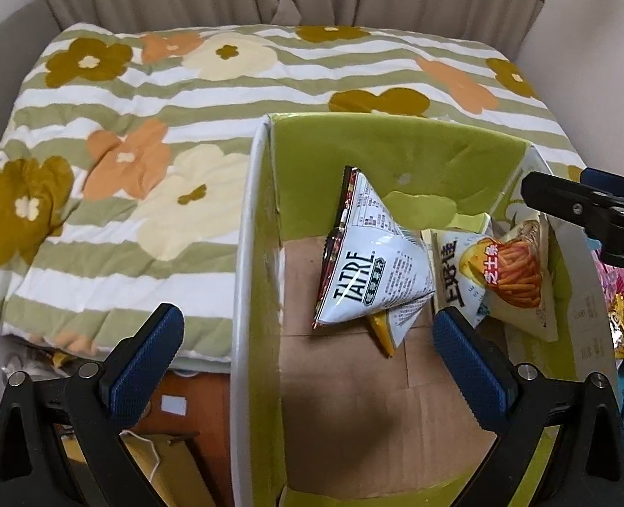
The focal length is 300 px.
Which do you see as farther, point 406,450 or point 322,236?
point 322,236

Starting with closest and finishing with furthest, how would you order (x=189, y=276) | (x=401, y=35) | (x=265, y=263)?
1. (x=265, y=263)
2. (x=189, y=276)
3. (x=401, y=35)

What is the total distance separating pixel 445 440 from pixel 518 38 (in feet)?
5.258

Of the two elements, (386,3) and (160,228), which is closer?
(160,228)

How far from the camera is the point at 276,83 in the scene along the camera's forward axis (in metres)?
0.696

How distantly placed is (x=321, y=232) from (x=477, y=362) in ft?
0.715

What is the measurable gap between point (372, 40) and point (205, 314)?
3.150 feet

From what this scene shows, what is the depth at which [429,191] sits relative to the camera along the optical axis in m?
0.273

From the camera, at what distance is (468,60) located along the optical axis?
858 millimetres

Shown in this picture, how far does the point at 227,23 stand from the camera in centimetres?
94.0

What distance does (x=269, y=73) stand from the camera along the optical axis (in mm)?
708

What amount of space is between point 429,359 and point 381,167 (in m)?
0.176

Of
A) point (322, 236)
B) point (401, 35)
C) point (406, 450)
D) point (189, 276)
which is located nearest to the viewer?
point (406, 450)

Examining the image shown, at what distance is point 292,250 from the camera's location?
27.8 cm

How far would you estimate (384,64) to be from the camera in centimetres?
73.1

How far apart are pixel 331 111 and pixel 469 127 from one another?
1.673 ft

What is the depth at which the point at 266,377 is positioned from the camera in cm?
16.5

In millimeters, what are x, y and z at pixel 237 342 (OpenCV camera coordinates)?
(-32, 39, 124)

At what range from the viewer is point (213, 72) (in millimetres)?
689

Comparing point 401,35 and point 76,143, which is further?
point 401,35

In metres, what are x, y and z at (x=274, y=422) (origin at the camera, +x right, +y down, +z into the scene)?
(-0.026, 0.118, 0.185)

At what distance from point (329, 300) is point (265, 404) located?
0.243 feet

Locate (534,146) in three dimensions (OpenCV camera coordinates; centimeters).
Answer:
(21.2, -9.4, 21.3)
